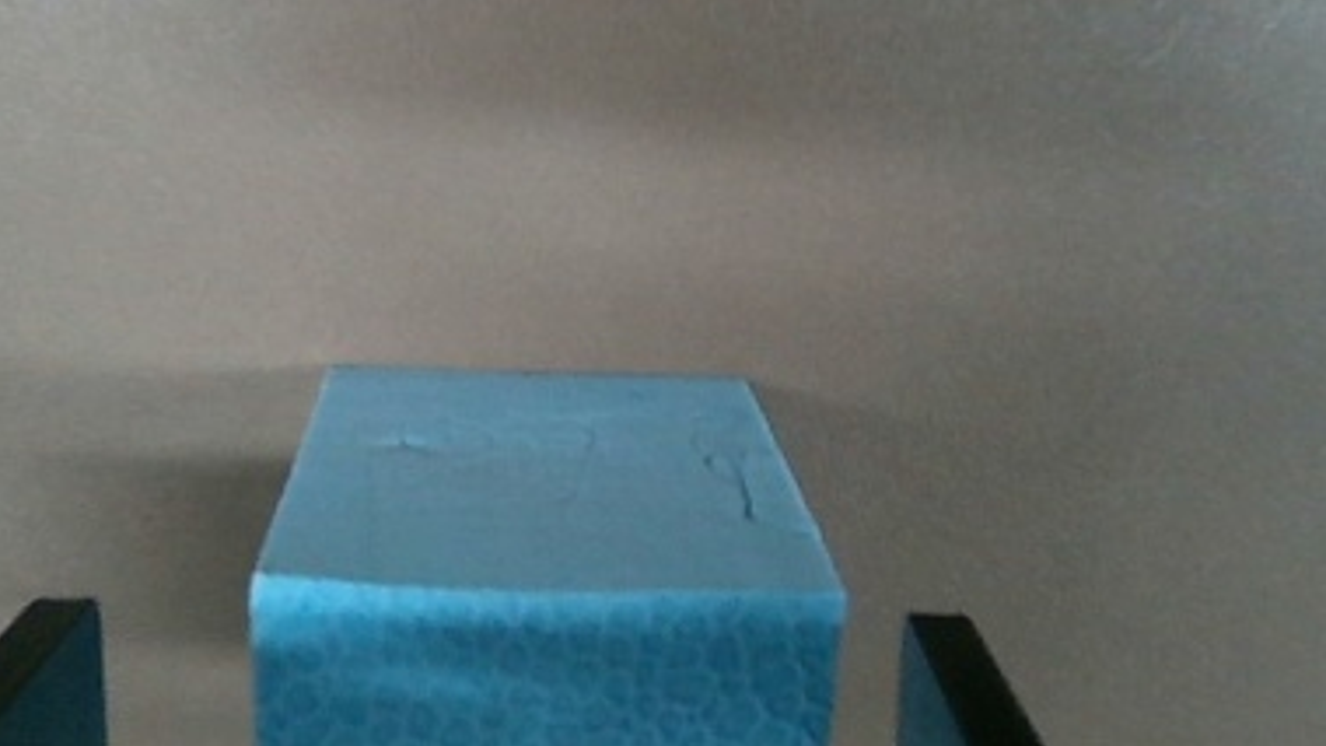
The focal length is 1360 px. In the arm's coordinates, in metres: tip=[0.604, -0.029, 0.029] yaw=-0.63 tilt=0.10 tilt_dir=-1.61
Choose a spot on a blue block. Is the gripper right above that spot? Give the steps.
Blue block: pixel (551, 593)
Where the gripper would land: (503, 692)
Error right in the image ≈ 0.005 m
Error up in the image ≈ 0.030 m
Image right, in the arm's axes = (cos(yaw), sin(yaw)) = (cos(-0.63), sin(-0.63)) = (0.808, -0.589)
Image up, in the arm's axes = (-sin(yaw), cos(yaw)) = (0.589, 0.808)
Move = error right × image right + error up × image up = 0.005 × (0.808, -0.589) + 0.030 × (0.589, 0.808) = (0.022, 0.021) m
Target = tip + move = (0.604, -0.029) + (0.022, 0.021) = (0.626, -0.008) m
Length of the move = √(0.022² + 0.021²) = 0.030 m
Lined up (within 0.02 m)? 0.030 ≥ 0.02, so no
